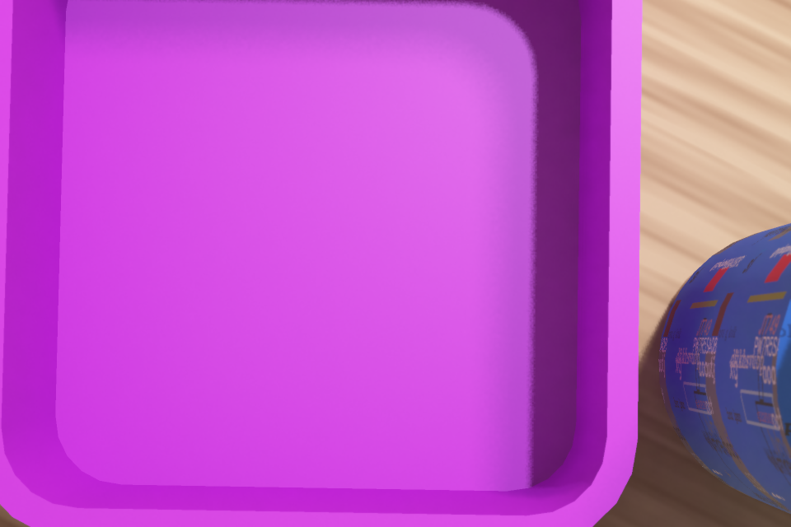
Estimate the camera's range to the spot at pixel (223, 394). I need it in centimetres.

Approx. 42cm.

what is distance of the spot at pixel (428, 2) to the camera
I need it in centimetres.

Approx. 43cm.

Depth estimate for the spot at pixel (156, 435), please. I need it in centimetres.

Approx. 42cm.

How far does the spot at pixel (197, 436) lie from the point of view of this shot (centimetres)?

Approx. 42cm.

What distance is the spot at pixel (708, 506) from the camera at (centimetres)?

Approx. 43cm.

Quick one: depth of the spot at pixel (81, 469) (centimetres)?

Approx. 42cm.

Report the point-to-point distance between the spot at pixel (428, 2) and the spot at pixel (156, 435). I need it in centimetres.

Approx. 13cm.

